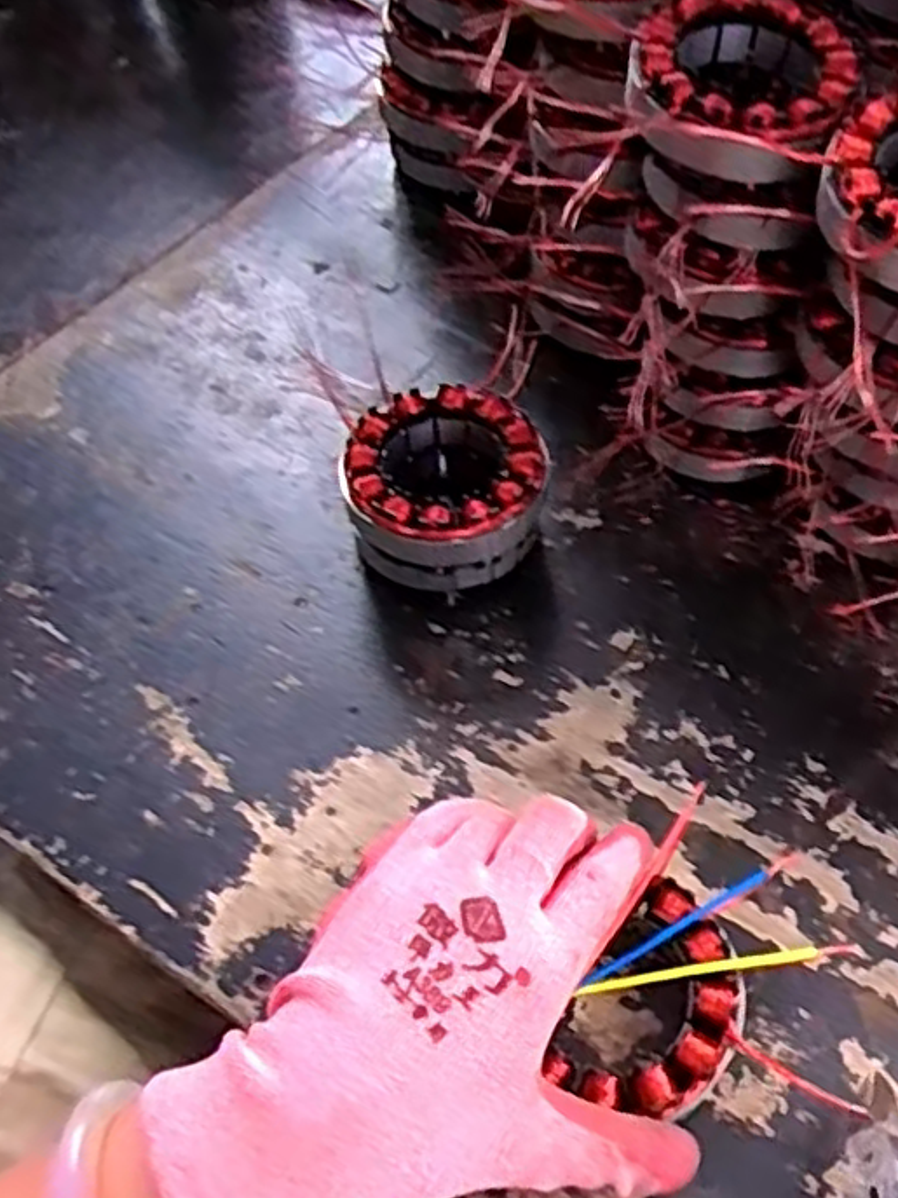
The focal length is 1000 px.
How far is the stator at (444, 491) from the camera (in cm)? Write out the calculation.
Opposite edges: (447, 383), (447, 597)
Actual span ≈ 9.7 cm
Span in pixels = 597 − 383 = 214 px
Distance = focal length × actual span ÷ span in pixels = 1000 × 9.7 ÷ 214 = 45.3 cm
